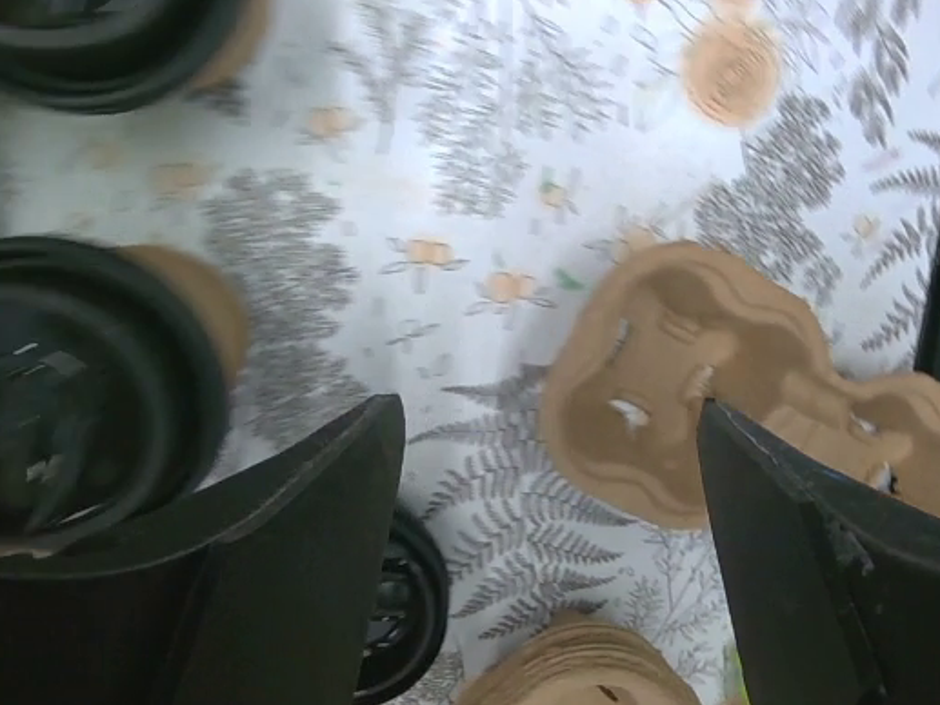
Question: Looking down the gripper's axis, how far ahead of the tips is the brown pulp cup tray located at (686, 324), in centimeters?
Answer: Approx. 11.9 cm.

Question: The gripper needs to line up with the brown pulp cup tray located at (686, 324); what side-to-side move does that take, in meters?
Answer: Something like 0.057 m to the right.

